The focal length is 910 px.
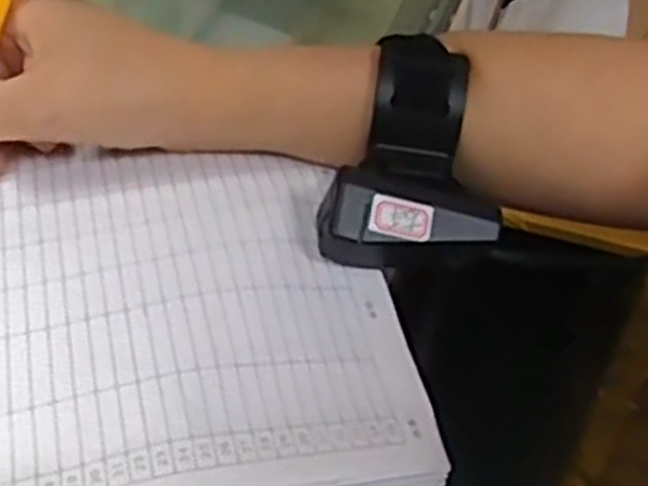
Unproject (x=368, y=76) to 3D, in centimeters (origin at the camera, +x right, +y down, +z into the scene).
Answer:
(1.8, -6.5, 35.2)

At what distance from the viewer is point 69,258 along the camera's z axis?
350 millimetres

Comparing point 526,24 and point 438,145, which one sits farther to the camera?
point 526,24

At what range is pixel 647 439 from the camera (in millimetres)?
894

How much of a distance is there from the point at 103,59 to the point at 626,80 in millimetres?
199

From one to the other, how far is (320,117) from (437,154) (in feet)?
0.16

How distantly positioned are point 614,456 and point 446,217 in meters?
0.68

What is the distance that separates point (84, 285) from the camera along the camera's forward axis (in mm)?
340

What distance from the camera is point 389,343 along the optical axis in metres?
0.35

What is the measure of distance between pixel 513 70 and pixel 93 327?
0.600 feet

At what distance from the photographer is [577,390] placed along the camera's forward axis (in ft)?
2.86

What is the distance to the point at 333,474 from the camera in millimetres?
299

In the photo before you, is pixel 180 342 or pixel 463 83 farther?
pixel 463 83

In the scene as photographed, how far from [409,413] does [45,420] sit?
121 mm

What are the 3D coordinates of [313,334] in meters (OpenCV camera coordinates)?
(-0.003, 0.033, 0.336)

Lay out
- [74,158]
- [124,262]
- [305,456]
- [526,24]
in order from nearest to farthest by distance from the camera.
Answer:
[305,456], [124,262], [74,158], [526,24]

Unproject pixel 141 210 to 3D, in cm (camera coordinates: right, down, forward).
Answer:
(-7.1, -1.3, 36.8)

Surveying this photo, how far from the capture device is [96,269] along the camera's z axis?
345mm

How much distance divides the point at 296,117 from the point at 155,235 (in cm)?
7.1

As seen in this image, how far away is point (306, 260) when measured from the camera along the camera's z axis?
359 mm

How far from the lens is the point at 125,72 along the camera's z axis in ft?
1.15

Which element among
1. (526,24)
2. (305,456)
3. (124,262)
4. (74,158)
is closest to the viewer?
(305,456)
